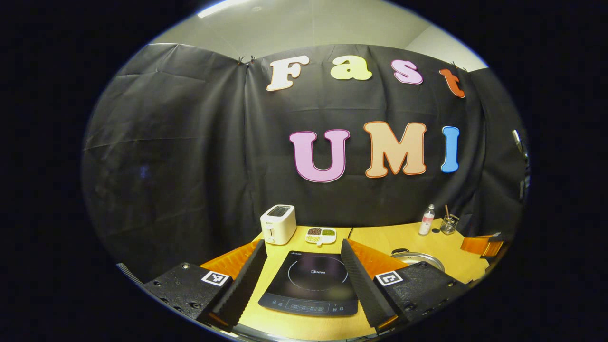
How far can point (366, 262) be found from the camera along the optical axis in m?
0.09

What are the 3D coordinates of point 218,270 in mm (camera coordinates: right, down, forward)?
(-60, 78, 74)

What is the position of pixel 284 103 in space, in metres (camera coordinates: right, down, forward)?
(-0.109, -0.451, 0.771)

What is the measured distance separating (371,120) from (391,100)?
0.18 metres

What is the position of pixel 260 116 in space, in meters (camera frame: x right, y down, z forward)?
(-0.257, -0.392, 0.819)

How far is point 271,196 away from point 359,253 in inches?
31.62

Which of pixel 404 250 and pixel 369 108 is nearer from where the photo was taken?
pixel 404 250

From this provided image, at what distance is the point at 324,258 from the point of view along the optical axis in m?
0.47

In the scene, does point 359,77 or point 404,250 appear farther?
point 359,77

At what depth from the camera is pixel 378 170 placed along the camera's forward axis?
0.69 meters

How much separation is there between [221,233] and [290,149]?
0.66 metres

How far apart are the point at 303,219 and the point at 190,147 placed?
2.435ft

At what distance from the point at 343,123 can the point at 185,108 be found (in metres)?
0.79

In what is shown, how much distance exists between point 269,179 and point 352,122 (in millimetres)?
573

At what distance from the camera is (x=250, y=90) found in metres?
0.82

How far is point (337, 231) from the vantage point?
0.76 meters

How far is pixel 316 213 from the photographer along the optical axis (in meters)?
0.82

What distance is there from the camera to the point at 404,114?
0.59 meters

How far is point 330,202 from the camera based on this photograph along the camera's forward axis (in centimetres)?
79.3

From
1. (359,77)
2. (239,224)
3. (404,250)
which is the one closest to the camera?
(404,250)

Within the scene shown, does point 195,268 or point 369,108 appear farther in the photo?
point 369,108

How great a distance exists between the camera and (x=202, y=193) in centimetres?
60.5

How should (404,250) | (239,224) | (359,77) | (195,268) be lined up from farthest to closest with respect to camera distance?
(239,224)
(359,77)
(404,250)
(195,268)
